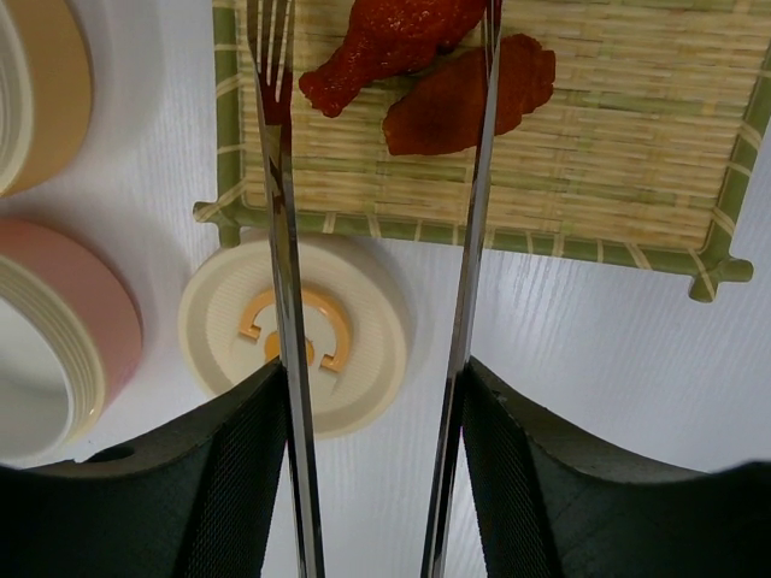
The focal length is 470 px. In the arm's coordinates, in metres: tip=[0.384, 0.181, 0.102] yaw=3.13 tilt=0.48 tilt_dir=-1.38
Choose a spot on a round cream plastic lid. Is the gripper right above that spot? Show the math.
Round cream plastic lid: at (354, 307)
Spot straight below the gripper: (393, 267)
Gap right in the image ≈ -0.017 m
Gap up in the image ≈ -0.016 m
Image right, in the arm's axes = (cos(yaw), sin(yaw)) = (cos(3.13), sin(3.13)) = (-1.000, 0.012)
Image up, in the arm's axes = (-sin(yaw), cos(yaw)) = (-0.012, -1.000)
Move = gap right × image right + gap up × image up = -0.017 × (-1.000, 0.012) + (-0.016) × (-0.012, -1.000) = (0.017, 0.016) m
Goal = tip + move = (0.384, 0.181) + (0.017, 0.016) = (0.401, 0.197) m
Distance to move = √(0.017² + 0.016²) = 0.023 m
Lined up (within 0.02 m)? 0.023 ≥ 0.02, so no
